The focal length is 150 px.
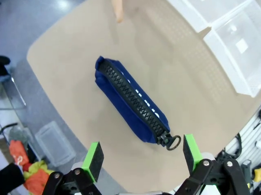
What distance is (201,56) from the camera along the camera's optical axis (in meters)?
0.36

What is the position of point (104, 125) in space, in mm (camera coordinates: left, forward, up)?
(66, 362, -65)

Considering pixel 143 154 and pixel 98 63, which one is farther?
pixel 143 154

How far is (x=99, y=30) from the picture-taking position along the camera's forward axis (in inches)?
13.93

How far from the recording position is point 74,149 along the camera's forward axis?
124.0 cm

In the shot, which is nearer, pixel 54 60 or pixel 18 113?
pixel 54 60

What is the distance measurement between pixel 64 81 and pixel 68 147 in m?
1.09

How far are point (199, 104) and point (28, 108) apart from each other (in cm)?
149.2

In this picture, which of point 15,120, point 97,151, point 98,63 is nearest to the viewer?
point 97,151

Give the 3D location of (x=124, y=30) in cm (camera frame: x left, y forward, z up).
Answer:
(1.9, 35.6, 18.0)

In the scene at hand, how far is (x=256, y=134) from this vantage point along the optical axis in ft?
1.70

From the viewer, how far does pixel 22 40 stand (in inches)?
47.69

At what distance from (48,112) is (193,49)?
131.8cm

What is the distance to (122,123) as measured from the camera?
363mm

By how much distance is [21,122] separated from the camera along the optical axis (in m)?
1.24

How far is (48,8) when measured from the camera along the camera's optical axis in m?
1.22

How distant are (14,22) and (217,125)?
2.12m
